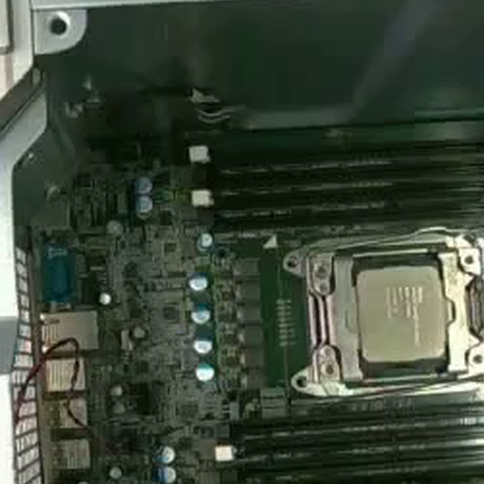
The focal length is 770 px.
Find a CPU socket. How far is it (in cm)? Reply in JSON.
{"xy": [398, 303], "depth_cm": 35.3}
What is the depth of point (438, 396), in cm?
35.8
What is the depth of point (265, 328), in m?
0.359
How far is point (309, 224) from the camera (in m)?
0.361
